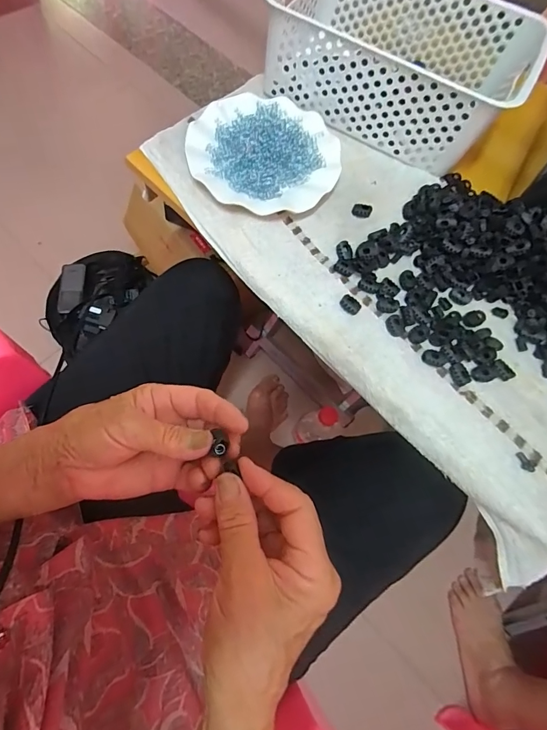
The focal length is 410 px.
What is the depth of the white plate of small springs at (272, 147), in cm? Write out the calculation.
Edge pixels: (184, 152), (341, 152)
Actual size ~ 18.5 cm
Size in the image = 341 - 184 = 157 px
Distance = focal length * actual size / size in the image = 410 * 18.5 / 157 = 48.3 cm
